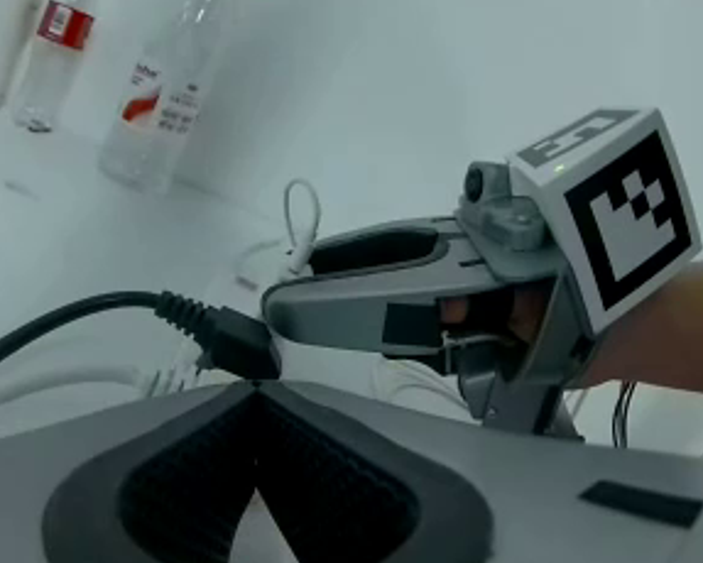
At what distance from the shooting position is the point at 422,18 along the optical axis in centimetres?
46.4

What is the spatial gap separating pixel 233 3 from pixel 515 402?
447mm

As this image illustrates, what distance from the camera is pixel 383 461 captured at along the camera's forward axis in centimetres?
7.5

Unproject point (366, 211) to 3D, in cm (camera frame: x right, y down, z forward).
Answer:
(2.5, -10.9, 58.6)

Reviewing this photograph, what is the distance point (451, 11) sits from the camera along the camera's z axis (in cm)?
47.2

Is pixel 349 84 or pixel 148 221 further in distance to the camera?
pixel 349 84

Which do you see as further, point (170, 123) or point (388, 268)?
point (170, 123)

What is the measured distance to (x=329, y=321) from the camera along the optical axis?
0.552 feet

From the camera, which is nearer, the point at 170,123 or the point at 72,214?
the point at 72,214

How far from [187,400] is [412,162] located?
54.0 cm

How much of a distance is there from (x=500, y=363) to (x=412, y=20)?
1.620 ft

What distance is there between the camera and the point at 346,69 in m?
0.467

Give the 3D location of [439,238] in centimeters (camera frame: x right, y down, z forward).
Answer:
(4.6, -2.2, 19.8)

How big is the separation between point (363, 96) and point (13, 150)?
460mm

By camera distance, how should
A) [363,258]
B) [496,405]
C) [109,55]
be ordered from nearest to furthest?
[496,405], [363,258], [109,55]

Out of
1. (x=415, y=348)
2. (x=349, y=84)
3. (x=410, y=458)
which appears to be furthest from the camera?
(x=349, y=84)

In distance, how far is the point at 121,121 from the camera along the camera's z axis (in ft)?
1.053

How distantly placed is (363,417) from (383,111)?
504 mm

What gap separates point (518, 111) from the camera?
58.9cm

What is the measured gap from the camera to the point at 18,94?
0.306 m

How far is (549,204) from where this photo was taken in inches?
5.59

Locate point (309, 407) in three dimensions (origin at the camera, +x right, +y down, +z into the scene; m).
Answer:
(-0.011, 0.036, 0.105)

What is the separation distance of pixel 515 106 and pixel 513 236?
542 mm
